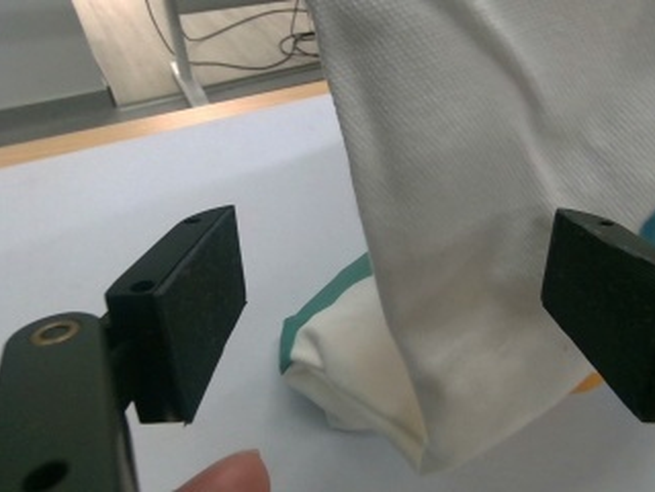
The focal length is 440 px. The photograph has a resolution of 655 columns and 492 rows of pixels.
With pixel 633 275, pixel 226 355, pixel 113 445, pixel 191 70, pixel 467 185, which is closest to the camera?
pixel 113 445

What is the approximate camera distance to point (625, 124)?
0.130 meters

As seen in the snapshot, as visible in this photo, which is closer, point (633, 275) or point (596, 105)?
point (633, 275)

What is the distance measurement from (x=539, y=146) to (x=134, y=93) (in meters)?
1.820

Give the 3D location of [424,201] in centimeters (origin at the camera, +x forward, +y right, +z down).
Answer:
(11.0, 2.5, -1.1)

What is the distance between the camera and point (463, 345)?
0.410ft

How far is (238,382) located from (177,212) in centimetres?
15.2

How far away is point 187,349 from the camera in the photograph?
0.082m

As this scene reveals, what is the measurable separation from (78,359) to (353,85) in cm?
7.1

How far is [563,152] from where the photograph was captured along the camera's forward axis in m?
0.118

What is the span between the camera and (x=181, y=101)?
5.453 feet

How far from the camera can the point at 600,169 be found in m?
0.122

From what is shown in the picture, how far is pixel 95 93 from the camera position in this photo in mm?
1550

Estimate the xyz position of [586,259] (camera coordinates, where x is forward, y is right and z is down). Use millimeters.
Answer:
(88, 54, 3)

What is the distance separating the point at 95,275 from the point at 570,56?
0.963 feet

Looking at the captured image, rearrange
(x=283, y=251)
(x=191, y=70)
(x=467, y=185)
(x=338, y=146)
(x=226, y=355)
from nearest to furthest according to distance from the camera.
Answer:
(x=467, y=185) → (x=226, y=355) → (x=283, y=251) → (x=338, y=146) → (x=191, y=70)

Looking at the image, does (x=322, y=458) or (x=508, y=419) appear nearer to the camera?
(x=508, y=419)

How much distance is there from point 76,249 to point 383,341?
23.1cm

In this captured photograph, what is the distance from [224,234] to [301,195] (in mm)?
267

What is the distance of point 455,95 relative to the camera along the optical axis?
9.7 centimetres

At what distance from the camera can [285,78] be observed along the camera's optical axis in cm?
185.9

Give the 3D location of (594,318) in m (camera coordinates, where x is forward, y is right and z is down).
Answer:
(0.086, 0.054, 0.015)

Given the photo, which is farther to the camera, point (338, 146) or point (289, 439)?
point (338, 146)
